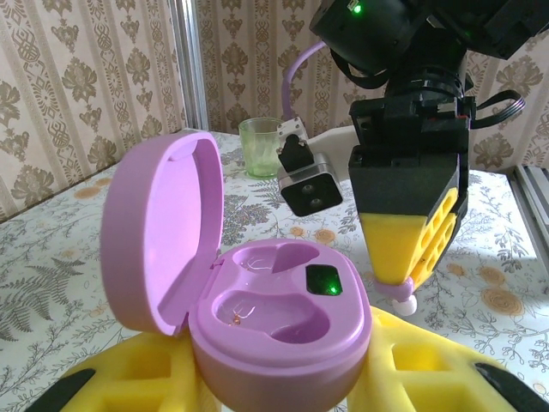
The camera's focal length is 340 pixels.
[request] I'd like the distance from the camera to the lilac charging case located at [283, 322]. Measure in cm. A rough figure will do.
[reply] I'd say 7 cm.
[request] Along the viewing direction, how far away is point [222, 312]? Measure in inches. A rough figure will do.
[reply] Around 3 in.
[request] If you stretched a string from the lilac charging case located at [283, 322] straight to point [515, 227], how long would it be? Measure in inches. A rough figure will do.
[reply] Around 21 in.
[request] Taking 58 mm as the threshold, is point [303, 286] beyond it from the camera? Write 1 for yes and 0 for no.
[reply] 1
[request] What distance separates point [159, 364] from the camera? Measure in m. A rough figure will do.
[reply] Looks like 0.07 m.
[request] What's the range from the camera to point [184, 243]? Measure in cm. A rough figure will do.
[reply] The camera is 9 cm from point [184, 243].
